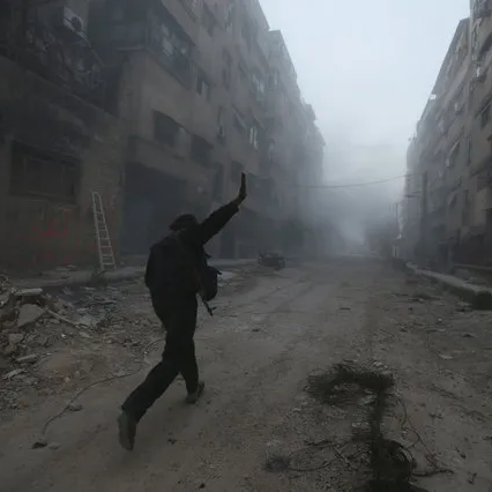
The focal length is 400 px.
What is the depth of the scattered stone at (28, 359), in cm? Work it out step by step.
Edges: (16, 359), (39, 357)
Actual size ≈ 23.2 cm
Size in the image = √((39 - 16)² + (359 - 357)²) = 23 px
Distance = focal length × actual size / size in the image = 400 × 23.2 / 23 = 403.5 cm
